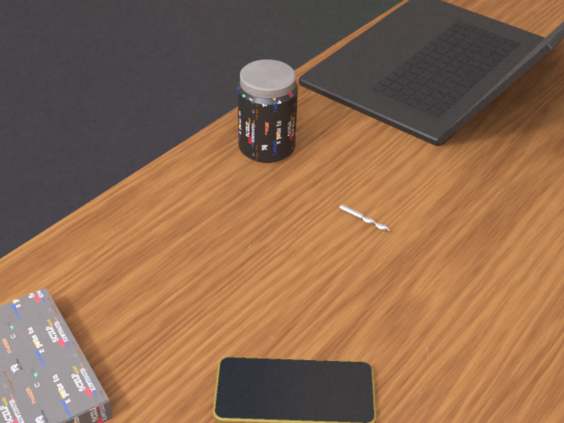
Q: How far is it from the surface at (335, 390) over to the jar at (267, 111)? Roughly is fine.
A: approx. 15 inches
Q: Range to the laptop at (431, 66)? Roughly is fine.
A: approx. 48 inches
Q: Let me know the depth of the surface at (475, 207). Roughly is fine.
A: approx. 39 inches
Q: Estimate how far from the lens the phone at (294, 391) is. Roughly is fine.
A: approx. 31 inches
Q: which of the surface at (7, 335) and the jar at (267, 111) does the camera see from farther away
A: the jar at (267, 111)
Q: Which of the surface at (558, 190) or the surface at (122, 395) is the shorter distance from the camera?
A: the surface at (122, 395)
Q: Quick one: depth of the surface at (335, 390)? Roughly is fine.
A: approx. 31 inches
